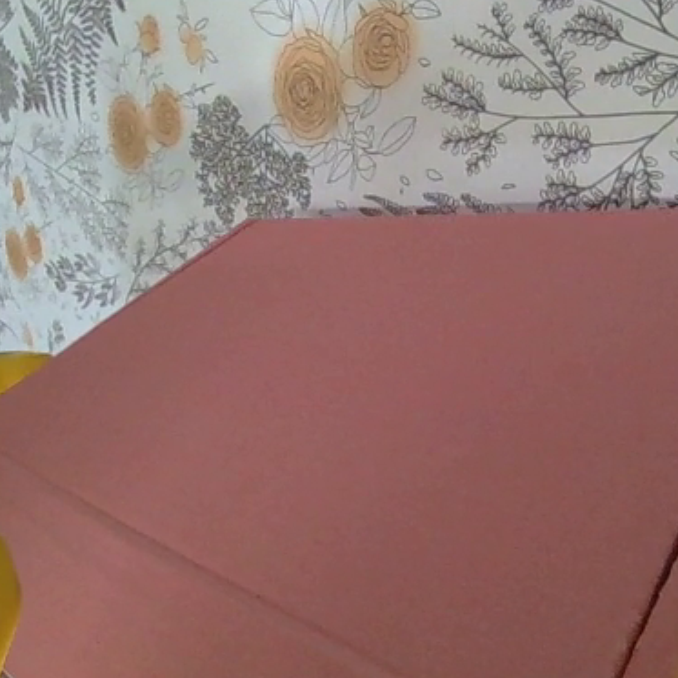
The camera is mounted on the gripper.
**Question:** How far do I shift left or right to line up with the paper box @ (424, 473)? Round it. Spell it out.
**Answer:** Right one centimetre.

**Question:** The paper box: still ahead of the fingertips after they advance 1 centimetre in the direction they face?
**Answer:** Yes.

